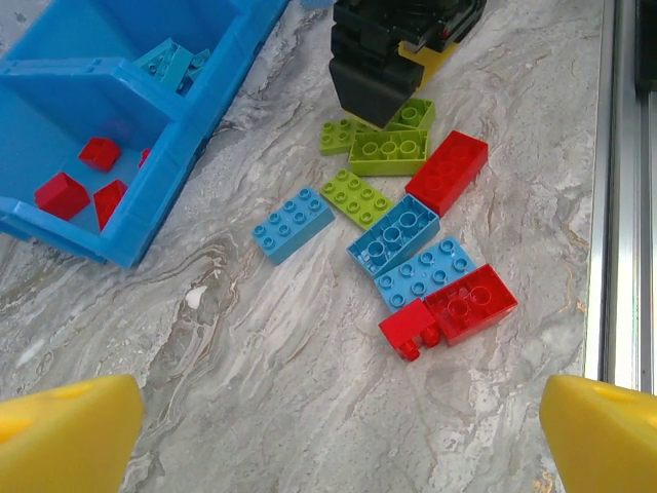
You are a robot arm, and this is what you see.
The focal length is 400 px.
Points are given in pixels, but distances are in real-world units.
> Distance from point (595, 209) to point (237, 140)? Round it. Use a full sentence.
Point (237, 140) and point (595, 209) are 13 inches apart.
> How far apart are point (209, 264) and point (12, 202) in real space, point to point? Round it. Use a full sentence.
The segment joining point (209, 264) and point (12, 202) has a length of 6 inches.
> I'd like to know which is nearer the camera: point (237, 140) or point (209, 264). Use a full sentence.
Looking at point (237, 140) and point (209, 264), what sits nearer the lens is point (209, 264).
> how far is point (363, 446) from point (100, 277) in real life
Round it. Use a full sentence.
distance from point (100, 277) to point (363, 446) is roughly 12 inches
> Which is the far one, point (363, 446) or point (12, 202)? Use a full sentence.
Seen from the camera, of point (363, 446) and point (12, 202) the further one is point (12, 202).
